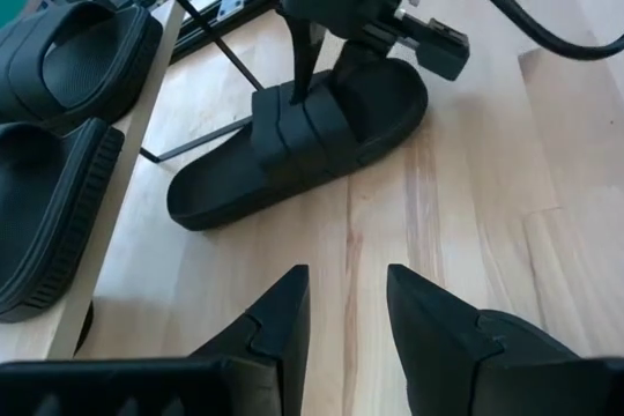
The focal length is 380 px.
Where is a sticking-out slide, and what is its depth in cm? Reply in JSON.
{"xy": [17, 212], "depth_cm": 18.4}
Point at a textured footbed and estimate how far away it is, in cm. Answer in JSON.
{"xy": [221, 191], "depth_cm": 34.9}
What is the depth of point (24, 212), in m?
0.182
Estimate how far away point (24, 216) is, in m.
0.180
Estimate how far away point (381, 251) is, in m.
0.270
